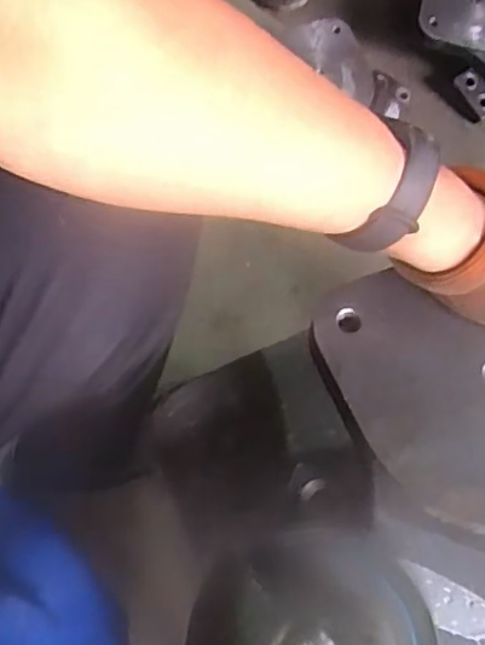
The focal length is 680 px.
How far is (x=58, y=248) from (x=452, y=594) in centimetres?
22.2

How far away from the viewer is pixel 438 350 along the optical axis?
1.078 feet

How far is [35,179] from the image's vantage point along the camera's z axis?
249 mm

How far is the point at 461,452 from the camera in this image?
0.304m

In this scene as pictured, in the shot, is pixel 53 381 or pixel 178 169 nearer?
pixel 178 169

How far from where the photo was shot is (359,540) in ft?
0.981

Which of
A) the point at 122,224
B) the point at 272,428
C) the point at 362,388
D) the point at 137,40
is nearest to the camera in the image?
the point at 137,40

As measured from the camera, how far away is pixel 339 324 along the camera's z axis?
33.3 cm

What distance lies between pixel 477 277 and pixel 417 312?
0.159 ft

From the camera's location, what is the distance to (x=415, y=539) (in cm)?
29.8

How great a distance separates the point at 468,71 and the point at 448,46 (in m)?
0.040

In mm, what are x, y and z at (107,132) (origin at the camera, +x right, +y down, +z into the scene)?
(-45, -63, 223)

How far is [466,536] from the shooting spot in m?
0.298

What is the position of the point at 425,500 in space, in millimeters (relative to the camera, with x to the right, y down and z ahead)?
(79, 77, 300)

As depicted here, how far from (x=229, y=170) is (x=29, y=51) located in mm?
77

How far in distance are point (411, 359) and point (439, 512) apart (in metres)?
0.070

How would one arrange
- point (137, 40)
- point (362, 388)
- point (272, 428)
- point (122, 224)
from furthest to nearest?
point (272, 428)
point (362, 388)
point (122, 224)
point (137, 40)

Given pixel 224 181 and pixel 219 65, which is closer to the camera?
pixel 219 65

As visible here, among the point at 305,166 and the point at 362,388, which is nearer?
the point at 305,166

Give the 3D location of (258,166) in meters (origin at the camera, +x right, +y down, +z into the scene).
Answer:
(0.006, -0.056, 0.243)

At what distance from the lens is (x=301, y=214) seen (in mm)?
265

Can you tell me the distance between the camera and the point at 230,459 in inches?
15.31

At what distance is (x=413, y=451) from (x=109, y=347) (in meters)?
0.154
